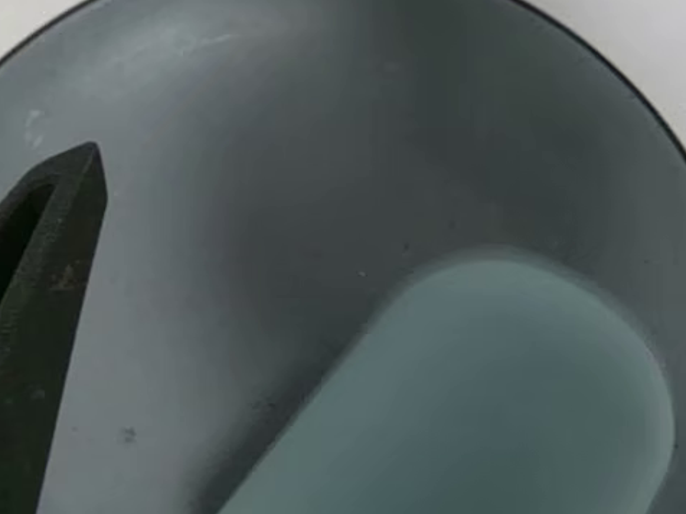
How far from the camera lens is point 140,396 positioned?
256 millimetres

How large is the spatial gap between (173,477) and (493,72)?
0.465 feet

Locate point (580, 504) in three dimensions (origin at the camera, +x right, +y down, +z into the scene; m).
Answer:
(0.058, 0.060, 0.231)

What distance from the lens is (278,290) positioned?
0.854ft

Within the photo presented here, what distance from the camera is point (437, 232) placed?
26.0cm

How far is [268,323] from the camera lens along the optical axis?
0.850 feet

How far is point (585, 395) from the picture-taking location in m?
0.238

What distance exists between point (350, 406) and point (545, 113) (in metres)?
0.097

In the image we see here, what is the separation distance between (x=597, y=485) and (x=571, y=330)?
39 millimetres

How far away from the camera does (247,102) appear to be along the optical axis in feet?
0.889

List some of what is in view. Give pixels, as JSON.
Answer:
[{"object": "tumbler", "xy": [410, 497]}]

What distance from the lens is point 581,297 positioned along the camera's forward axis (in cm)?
24.8

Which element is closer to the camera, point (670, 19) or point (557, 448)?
point (557, 448)

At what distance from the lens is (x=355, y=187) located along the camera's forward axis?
264 millimetres

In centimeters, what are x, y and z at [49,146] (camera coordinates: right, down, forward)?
(-8.3, -3.1, 26.2)

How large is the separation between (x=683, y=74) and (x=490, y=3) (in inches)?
2.39
